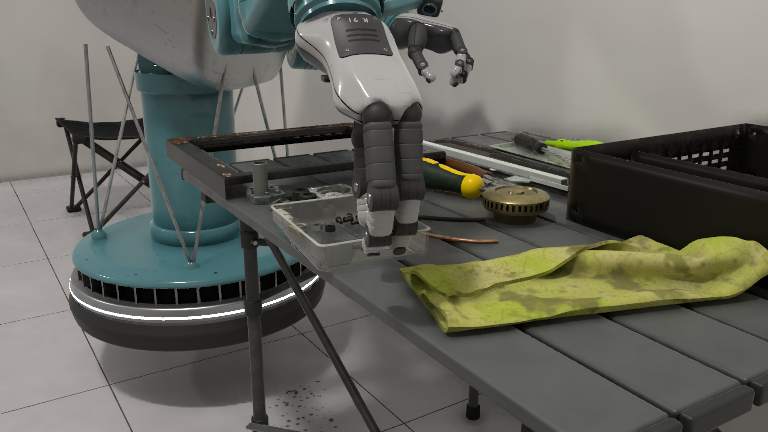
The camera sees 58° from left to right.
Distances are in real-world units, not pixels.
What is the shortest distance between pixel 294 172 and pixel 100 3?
503mm

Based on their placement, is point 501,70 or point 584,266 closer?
point 584,266

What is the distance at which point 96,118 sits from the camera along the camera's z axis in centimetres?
291.4

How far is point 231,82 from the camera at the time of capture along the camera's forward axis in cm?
111.4

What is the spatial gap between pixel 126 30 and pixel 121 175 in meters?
1.99

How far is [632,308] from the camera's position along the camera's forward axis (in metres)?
0.46

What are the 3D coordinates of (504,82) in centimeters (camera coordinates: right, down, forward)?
(19.5, -21.6, 112.9)

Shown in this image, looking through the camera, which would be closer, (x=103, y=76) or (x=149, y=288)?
(x=149, y=288)

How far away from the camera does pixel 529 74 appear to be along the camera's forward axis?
3.533 feet

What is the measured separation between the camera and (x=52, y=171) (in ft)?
9.44

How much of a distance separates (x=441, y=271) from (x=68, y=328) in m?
1.30

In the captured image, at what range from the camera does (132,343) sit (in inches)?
44.92

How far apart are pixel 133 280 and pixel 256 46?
542mm

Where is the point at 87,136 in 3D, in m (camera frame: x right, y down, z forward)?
(-0.872, -0.234, 2.047)

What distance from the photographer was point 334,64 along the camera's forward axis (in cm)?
43.3

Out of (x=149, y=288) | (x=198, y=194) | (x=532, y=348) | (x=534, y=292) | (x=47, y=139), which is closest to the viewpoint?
(x=532, y=348)

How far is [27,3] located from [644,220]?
2756 mm

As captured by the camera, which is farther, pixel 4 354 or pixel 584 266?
pixel 4 354

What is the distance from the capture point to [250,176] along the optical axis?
737mm

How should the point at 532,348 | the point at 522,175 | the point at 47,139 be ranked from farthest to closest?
the point at 47,139
the point at 522,175
the point at 532,348

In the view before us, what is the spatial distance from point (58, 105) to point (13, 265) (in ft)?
3.71

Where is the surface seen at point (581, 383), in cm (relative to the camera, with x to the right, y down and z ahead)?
(10.7, 9.1, 37.9)

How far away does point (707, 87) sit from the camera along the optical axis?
0.83 metres
